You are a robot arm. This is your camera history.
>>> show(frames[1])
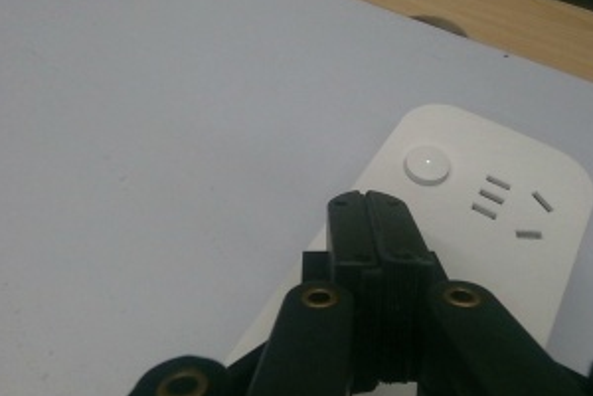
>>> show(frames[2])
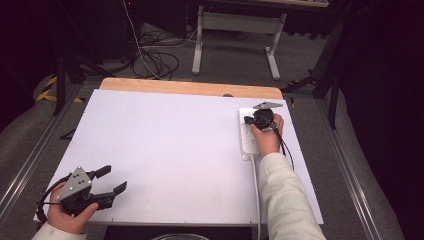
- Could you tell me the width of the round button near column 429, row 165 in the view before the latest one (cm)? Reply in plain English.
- Width-wise, the round button near column 429, row 165 in the view before the latest one comes in at 1.5 centimeters.
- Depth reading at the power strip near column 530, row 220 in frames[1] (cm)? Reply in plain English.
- The estimated depth of the power strip near column 530, row 220 in frames[1] from the camera is 13.0 centimeters.
